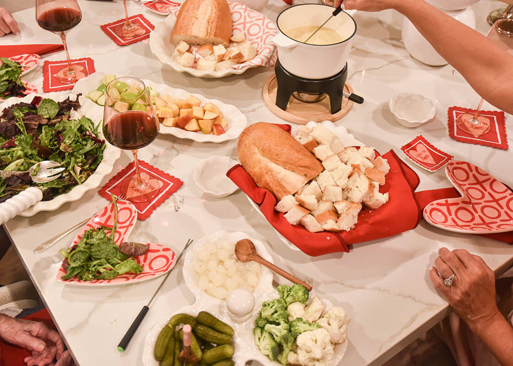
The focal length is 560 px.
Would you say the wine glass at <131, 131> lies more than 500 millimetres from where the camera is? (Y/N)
Y
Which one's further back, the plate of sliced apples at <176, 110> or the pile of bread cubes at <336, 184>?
the plate of sliced apples
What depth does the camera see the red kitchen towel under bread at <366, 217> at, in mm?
1012 millimetres
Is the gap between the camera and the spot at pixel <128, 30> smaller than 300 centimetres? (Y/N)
Y
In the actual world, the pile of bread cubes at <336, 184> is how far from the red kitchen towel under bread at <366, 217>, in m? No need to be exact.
0.08 metres
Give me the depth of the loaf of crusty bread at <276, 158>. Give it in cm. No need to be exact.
104 centimetres
